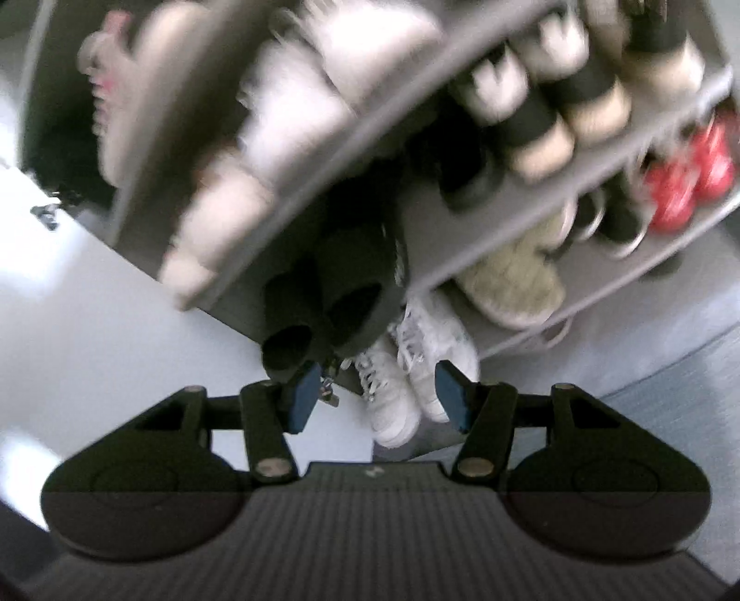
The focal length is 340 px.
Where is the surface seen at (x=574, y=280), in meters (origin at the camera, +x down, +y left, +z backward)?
(-0.036, -0.266, -0.408)

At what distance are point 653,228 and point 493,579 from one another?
1.698 feet

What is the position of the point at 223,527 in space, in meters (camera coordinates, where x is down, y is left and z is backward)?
(0.036, 0.025, -0.044)

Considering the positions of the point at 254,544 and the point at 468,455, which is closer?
the point at 254,544

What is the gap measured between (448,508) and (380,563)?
0.053ft

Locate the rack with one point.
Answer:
(463, 264)

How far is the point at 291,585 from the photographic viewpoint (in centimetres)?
3.5

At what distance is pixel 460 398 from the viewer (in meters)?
0.101

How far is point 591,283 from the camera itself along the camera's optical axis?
401 millimetres

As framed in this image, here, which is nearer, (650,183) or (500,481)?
(500,481)

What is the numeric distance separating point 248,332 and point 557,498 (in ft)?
1.394

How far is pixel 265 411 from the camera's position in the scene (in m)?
0.082

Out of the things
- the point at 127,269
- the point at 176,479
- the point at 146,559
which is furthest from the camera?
the point at 127,269

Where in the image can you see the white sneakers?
(407,365)

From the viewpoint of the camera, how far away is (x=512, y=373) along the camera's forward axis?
674mm

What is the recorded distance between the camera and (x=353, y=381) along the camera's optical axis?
20.94 inches

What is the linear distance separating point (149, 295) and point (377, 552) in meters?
0.401

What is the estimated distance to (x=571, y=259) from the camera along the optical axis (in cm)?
41.0

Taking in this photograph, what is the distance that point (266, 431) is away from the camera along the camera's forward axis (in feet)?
0.240

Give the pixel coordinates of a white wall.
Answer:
(116,324)
